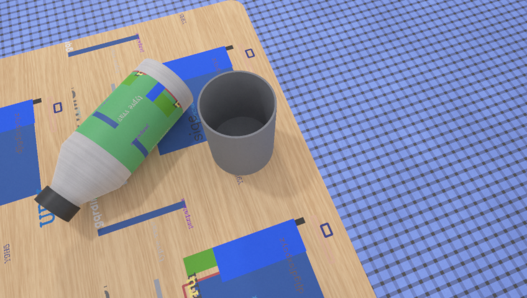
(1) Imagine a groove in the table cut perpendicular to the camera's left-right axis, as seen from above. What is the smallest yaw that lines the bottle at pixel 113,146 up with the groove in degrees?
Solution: Roughly 32°
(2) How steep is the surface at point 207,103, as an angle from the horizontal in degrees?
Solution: Roughly 90°
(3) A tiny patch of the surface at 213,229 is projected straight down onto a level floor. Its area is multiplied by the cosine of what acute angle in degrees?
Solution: Roughly 0°
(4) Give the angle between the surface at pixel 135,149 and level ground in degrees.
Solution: Roughly 67°
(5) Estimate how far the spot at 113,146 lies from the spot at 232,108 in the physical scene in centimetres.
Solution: Roughly 10 centimeters
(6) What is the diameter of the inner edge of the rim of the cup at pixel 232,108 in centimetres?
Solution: Roughly 5 centimeters
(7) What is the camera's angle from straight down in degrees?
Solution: Roughly 25°
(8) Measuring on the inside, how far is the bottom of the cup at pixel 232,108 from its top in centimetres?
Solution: Roughly 7 centimeters
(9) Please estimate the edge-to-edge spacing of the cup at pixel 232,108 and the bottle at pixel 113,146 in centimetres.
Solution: Roughly 3 centimeters
